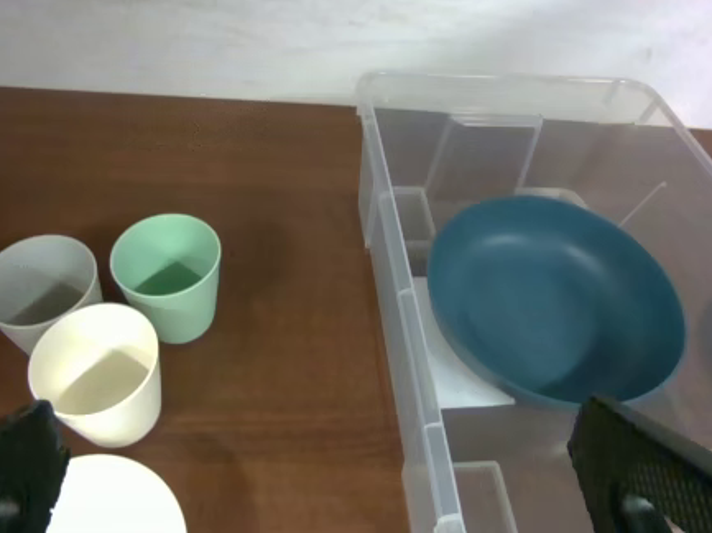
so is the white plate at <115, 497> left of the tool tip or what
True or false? true
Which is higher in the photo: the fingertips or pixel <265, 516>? the fingertips
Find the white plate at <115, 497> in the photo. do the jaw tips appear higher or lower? higher
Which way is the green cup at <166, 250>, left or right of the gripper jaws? left
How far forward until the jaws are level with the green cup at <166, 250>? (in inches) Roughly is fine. 12
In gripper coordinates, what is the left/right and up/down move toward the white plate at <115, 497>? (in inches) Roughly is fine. 5 to the left, 8 down
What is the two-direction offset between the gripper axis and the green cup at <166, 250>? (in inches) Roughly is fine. 5 to the left, 5 down
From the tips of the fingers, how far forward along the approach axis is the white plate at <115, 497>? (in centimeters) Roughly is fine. 15
